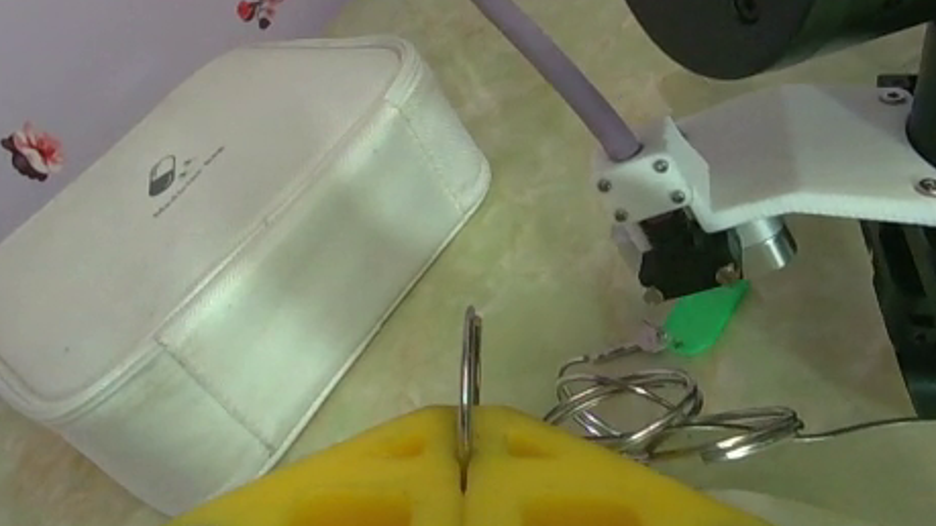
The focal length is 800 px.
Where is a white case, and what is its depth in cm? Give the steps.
Position in the image: (172, 317)
Endpoints: (53, 427), (437, 89)
Size in the image = sqrt((437 - 53)^2 + (427 - 89)^2) = 512 px
Physical size: about 23.4 cm
Distance = focal length * physical size / size in the image = 800 * 23.4 / 512 = 36.6 cm
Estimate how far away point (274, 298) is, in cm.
36.1
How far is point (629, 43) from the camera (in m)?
0.510
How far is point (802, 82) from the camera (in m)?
0.402
